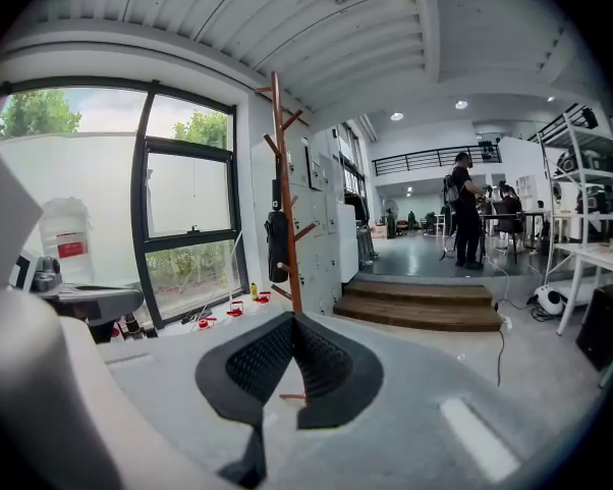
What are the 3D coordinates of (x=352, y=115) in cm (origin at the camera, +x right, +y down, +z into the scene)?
(70.4, -187.1, 179.3)

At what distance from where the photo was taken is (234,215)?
1.46m

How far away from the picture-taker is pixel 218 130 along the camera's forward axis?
1.27 metres

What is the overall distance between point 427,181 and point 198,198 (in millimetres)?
6782

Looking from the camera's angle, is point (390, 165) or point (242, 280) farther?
point (390, 165)

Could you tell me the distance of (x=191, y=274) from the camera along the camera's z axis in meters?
1.18

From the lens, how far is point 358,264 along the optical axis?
232.0cm

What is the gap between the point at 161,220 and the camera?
934 mm

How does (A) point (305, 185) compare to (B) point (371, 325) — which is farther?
(B) point (371, 325)

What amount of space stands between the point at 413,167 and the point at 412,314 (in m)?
5.92

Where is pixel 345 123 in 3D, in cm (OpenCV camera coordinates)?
(150.7, -443.7, 469.2)

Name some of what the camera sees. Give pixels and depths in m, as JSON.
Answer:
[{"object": "stand", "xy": [283, 172], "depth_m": 0.466}, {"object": "umbrella", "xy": [277, 247], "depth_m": 0.458}]

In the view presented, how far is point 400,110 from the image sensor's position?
4.20 m

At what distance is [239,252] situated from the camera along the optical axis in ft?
5.00

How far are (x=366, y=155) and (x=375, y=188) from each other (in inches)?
54.07

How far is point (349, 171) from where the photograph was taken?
460.8 cm

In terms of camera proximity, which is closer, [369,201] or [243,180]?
[243,180]

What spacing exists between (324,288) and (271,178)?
1.15 m
